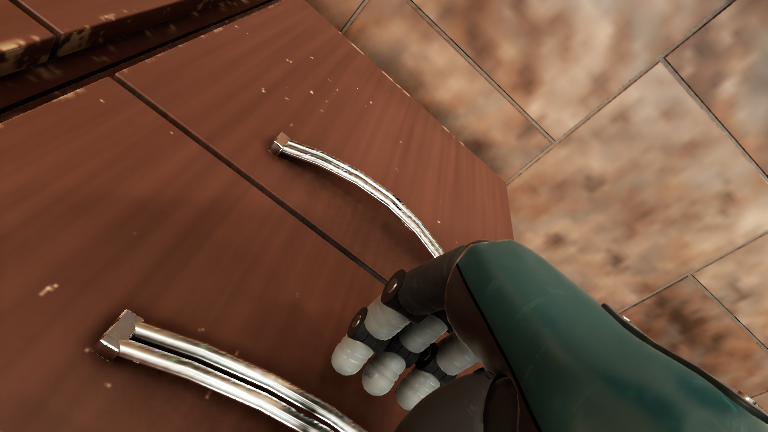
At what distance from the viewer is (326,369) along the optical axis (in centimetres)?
22.9

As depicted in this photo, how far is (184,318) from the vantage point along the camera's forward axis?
19.6 centimetres

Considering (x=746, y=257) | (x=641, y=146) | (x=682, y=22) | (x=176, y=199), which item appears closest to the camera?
(x=176, y=199)

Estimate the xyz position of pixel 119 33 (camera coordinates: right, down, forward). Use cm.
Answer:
(-17.3, -11.9, 30.3)

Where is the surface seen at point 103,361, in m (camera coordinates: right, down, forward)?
(-0.100, 0.052, 0.165)

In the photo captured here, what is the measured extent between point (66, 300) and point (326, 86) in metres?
0.309

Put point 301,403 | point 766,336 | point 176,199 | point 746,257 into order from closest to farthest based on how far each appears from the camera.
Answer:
point 301,403 < point 176,199 < point 746,257 < point 766,336

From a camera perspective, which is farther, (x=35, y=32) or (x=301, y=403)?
(x=35, y=32)

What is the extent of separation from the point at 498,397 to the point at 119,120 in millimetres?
232

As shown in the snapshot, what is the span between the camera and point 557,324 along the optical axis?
95mm

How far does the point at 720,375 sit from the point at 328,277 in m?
0.840

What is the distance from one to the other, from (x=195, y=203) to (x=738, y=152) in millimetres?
659

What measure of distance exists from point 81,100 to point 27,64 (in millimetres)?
42

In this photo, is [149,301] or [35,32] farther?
[35,32]

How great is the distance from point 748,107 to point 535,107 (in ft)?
0.817

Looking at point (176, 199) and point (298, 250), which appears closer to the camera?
point (176, 199)

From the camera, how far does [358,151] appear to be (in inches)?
15.51

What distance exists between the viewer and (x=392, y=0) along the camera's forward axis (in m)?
0.561

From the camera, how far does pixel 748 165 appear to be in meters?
0.601

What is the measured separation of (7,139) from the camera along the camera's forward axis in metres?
0.192

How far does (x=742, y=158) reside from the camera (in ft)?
1.959

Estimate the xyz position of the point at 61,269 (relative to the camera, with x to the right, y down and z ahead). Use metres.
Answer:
(-0.121, 0.020, 0.175)

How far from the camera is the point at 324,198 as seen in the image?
1.043 ft
